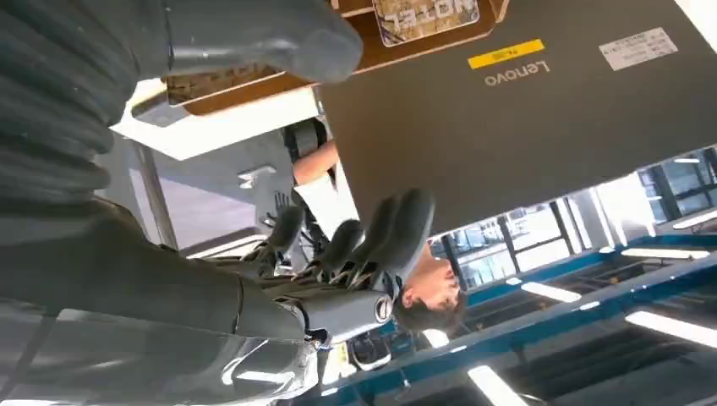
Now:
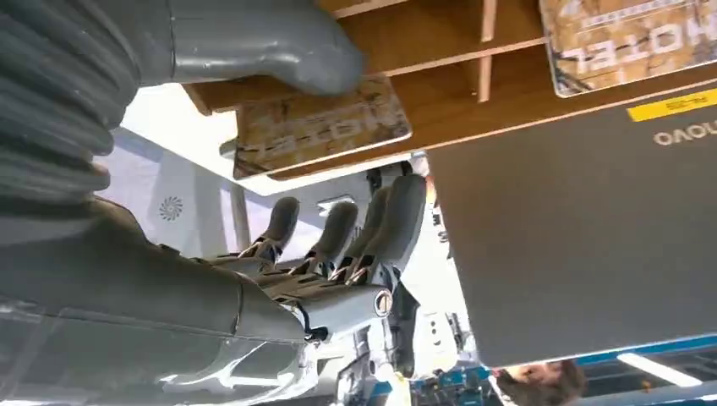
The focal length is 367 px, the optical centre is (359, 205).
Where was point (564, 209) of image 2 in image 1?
[424, 137]
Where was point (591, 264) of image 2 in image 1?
[443, 175]
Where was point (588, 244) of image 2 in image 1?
[440, 161]
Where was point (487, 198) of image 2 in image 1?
[368, 134]
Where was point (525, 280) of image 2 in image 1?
[398, 192]
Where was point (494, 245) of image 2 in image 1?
[374, 169]
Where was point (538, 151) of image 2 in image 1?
[404, 95]
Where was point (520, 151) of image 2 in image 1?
[391, 96]
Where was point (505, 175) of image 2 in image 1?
[380, 115]
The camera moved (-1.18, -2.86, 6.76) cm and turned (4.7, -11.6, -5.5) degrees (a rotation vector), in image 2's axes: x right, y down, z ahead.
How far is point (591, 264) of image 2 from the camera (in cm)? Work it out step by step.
In image 1: (443, 175)
Lens distortion: small
Corrected for the turn = (443, 175) rotated by (-4.7, 11.6, 5.5) degrees = (527, 217)
Disparity in x = 527 − 591 = -64 px
Pixels from centre = 527 − 359 = 168 px
Depth = (focal length × move right − pixels from centre × move ahead) ÷ disparity = (367 × (-1.18) − 168 × 6.76) ÷ (-64) = (-433.06 − 1135.68) ÷ (-64) = -1568.74 ÷ (-64) = 24.5 cm
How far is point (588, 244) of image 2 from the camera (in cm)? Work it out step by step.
In image 1: (440, 161)
Lens distortion: small
Corrected for the turn = (440, 161) rotated by (-4.7, 11.6, 5.5) degrees = (525, 202)
Disparity in x = 525 − 588 = -63 px
Pixels from centre = 525 − 359 = 166 px
Depth = (focal length × move right − pixels from centre × move ahead) ÷ disparity = (367 × (-1.18) − 166 × 6.76) ÷ (-63) = (-433.06 − 1122.16) ÷ (-63) = -1555.22 ÷ (-63) = 24.7 cm
